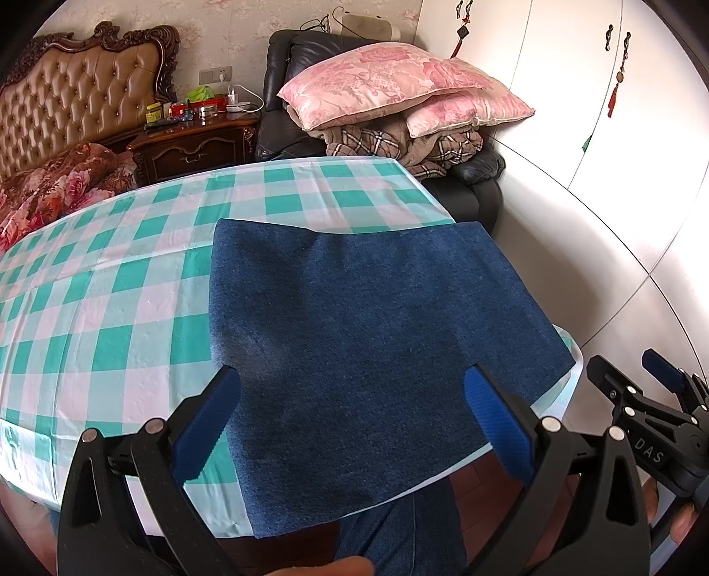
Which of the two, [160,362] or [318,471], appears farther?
[160,362]

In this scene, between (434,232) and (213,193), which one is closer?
(434,232)

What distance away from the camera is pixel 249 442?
15.0 cm

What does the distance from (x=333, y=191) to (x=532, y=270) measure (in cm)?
85.8

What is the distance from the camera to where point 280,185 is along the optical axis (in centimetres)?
44.4

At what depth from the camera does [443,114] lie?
69.9 cm

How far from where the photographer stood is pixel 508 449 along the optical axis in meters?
0.068

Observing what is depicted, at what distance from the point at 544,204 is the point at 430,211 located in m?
0.679

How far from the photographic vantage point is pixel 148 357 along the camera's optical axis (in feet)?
0.689

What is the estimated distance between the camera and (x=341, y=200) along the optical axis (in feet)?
1.393

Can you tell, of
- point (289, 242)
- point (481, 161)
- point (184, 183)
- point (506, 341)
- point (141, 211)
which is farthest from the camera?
point (481, 161)

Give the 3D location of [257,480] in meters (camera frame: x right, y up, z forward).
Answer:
(-0.060, -0.117, 0.132)

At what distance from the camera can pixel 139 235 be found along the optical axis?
0.330 metres

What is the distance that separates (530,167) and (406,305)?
937mm

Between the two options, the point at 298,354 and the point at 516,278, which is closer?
the point at 298,354

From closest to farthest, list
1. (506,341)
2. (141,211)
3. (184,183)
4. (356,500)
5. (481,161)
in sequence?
1. (356,500)
2. (506,341)
3. (141,211)
4. (184,183)
5. (481,161)

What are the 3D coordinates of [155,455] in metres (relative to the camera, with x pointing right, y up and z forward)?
(-0.053, -0.044, 0.049)

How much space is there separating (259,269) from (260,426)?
5.68 inches

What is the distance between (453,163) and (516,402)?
975mm

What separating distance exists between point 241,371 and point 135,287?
216mm

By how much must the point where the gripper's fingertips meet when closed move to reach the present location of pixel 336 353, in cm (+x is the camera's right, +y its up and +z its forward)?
(-1.3, -1.4, 8.3)

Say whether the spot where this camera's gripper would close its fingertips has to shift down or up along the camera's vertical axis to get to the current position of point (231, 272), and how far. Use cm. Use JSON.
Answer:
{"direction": "up", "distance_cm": 5.3}

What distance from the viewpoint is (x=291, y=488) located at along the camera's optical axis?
0.133m

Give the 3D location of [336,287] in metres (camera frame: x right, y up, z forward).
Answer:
(-0.016, 0.005, 0.259)

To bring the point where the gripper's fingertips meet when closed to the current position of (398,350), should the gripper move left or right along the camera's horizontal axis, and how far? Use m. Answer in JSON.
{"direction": "right", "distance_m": 0.037}

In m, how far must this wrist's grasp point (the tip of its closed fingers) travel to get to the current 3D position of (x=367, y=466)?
0.081

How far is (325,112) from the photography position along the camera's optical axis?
0.608 meters
